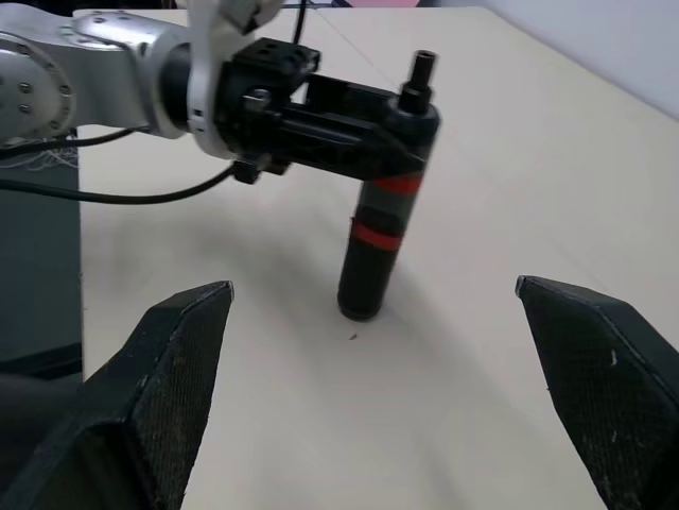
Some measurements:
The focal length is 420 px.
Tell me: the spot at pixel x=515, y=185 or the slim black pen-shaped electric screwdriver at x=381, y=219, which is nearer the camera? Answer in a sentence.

Weighing the spot at pixel x=515, y=185 against the slim black pen-shaped electric screwdriver at x=381, y=219 for camera distance, the nearer is the slim black pen-shaped electric screwdriver at x=381, y=219.

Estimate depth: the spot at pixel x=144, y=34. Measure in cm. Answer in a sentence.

The spot at pixel x=144, y=34 is at a depth of 22.0 cm.

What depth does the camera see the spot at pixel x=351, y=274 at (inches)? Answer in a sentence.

The camera is separated from the spot at pixel x=351, y=274 by 10.6 in.

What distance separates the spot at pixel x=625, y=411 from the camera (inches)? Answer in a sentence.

In camera coordinates, the spot at pixel x=625, y=411 has a depth of 2.6 in.

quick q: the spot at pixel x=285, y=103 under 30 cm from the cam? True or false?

true

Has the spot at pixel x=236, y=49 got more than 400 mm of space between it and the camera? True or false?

false

